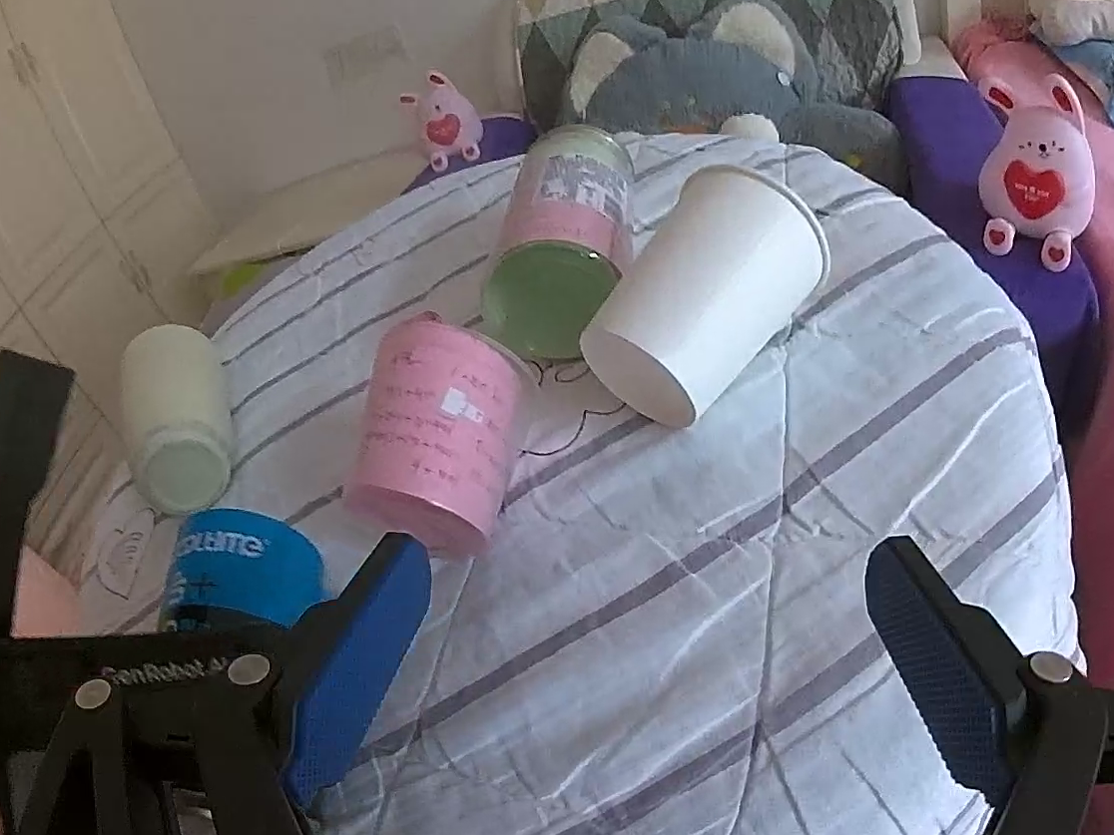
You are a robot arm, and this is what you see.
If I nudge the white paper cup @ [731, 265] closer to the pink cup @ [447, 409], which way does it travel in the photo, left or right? left
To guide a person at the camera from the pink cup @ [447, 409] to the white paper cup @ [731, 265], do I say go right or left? right
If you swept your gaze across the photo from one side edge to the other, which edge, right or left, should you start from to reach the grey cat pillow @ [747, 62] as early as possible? right
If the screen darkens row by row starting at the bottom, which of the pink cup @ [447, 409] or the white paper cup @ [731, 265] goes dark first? the pink cup
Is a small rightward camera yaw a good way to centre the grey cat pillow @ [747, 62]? yes
